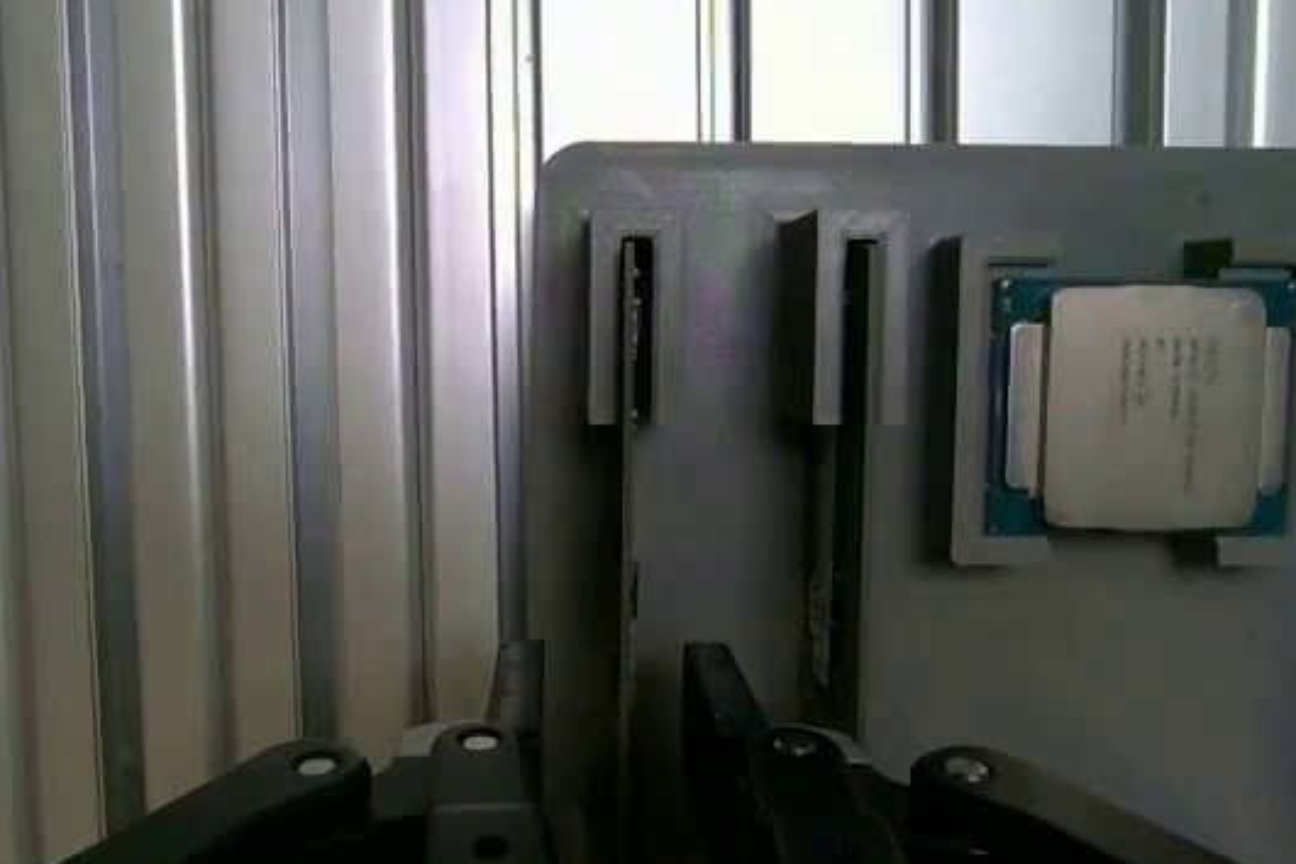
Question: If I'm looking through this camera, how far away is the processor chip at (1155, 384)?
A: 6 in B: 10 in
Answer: A

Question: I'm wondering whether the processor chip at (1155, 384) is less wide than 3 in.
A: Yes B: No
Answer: A

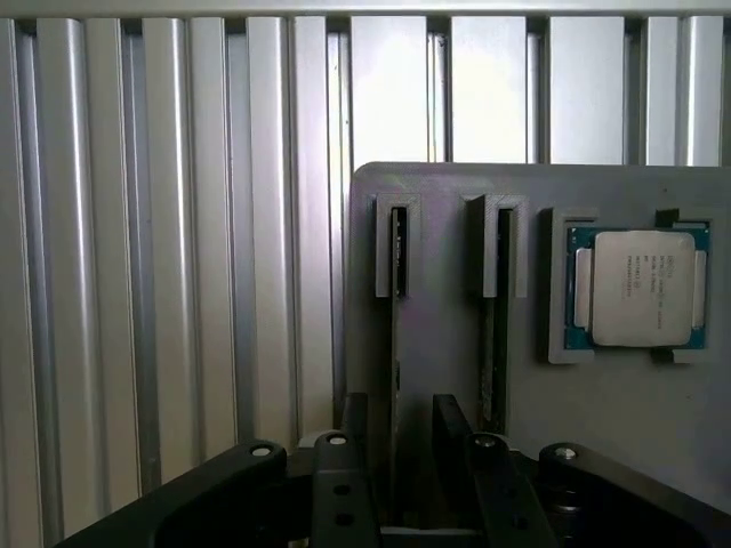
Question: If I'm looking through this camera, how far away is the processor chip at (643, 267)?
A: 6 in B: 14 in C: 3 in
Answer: A

